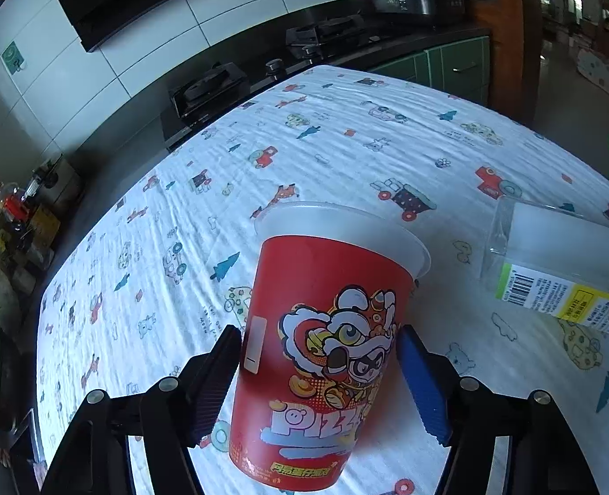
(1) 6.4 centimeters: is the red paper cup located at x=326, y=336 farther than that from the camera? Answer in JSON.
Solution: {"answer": true}
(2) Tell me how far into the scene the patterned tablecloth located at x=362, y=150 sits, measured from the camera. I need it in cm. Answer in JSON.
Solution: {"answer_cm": 25.2}
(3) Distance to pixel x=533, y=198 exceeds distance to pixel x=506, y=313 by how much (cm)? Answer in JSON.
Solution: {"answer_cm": 3.3}
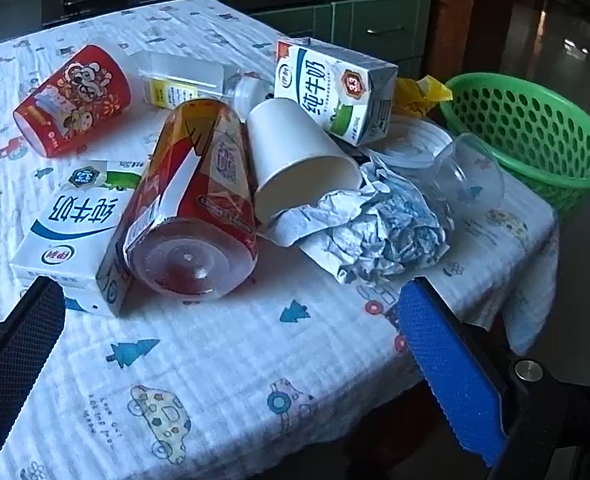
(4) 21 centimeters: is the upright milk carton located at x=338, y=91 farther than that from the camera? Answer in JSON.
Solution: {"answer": true}
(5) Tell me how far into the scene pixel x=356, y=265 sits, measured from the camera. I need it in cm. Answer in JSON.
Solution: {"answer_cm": 23.9}
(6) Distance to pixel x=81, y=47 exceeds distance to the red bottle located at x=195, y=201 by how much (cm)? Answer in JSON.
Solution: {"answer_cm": 33.3}
